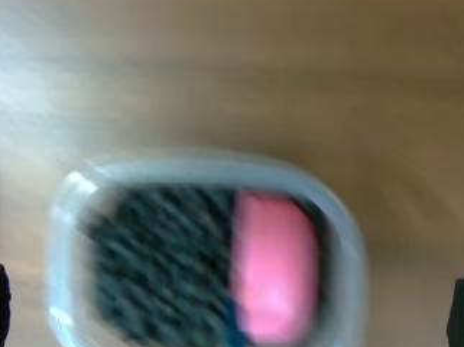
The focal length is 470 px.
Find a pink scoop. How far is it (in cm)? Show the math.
Location: (275, 249)
Opposite edges: (274, 195), (274, 344)
Size in the image = 344 - 195 = 149 px
True size ≈ 7.0 cm
Distance = focal length · true size / size in the image = 470 · 7.0 / 149 = 22.1 cm
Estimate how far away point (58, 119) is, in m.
0.331
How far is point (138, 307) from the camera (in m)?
0.253
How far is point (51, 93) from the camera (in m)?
0.332
